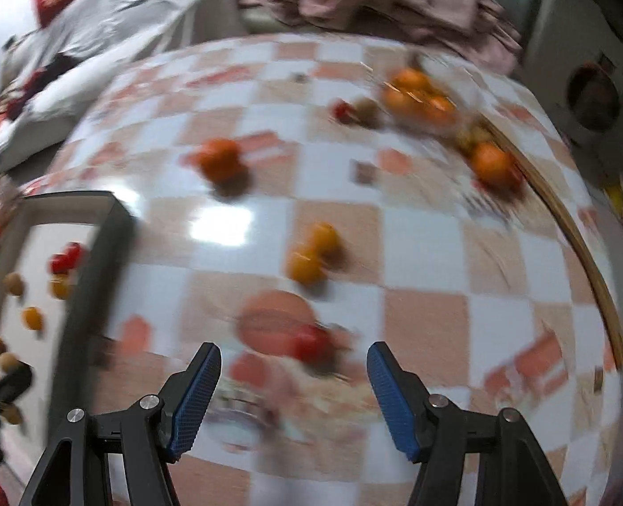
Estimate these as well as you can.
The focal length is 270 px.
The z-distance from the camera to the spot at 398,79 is 246 mm.
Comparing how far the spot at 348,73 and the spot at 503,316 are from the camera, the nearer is the spot at 503,316.
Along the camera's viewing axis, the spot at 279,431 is 133 mm out.
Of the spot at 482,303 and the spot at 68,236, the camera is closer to the spot at 482,303.
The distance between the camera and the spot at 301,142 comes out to 228 mm.
